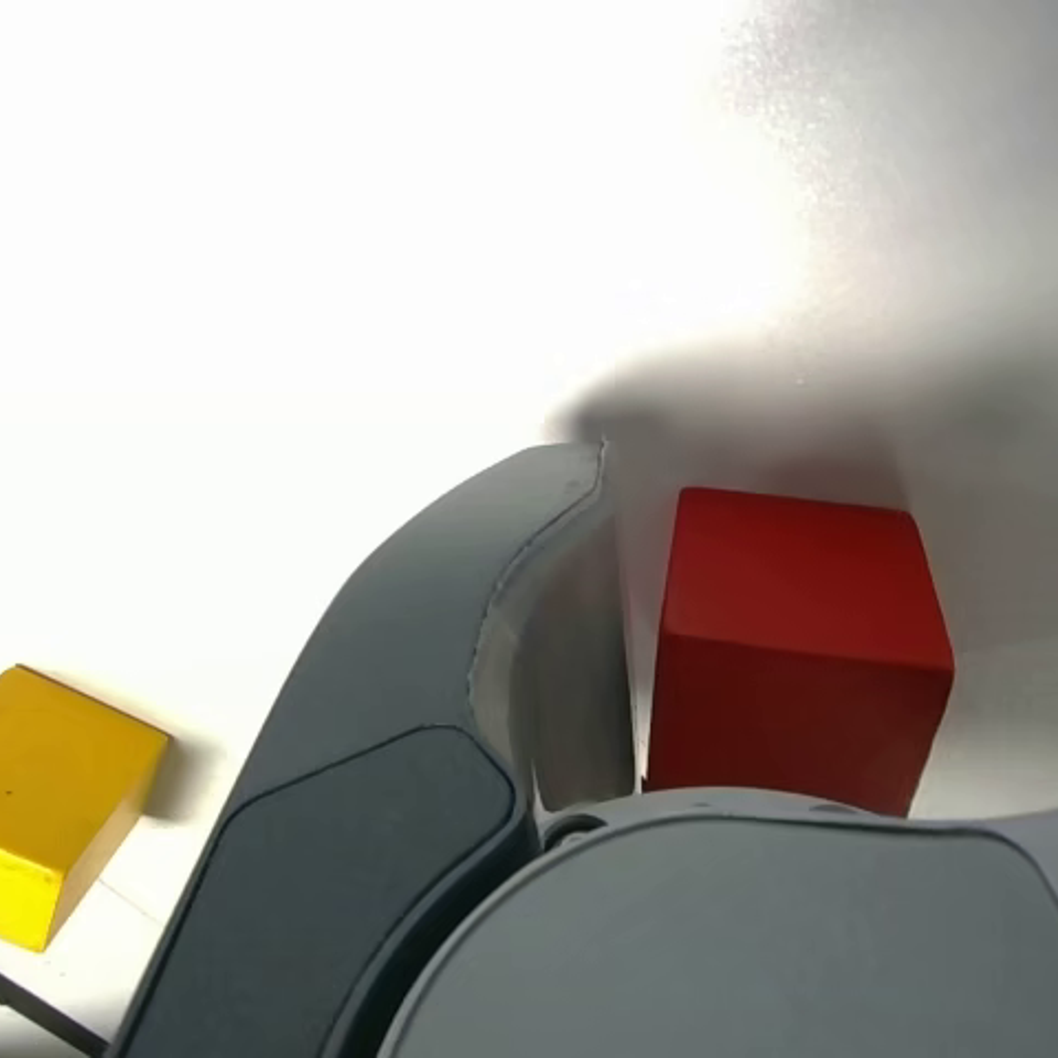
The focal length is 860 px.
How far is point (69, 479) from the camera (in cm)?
17.1
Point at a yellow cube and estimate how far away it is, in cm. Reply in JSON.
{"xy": [29, 792], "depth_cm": 18.6}
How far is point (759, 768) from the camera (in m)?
0.123
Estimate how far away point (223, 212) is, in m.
0.135
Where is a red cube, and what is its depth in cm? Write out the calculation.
Pixel: (803, 677)
Edges: (659, 636), (953, 668)
Size in the image = √((953 − 659)² + (668 − 636)²) = 296 px
Actual size ≈ 3.8 cm
Distance = focal length × actual size ÷ size in the image = 860 × 3.8 ÷ 296 = 11.0 cm
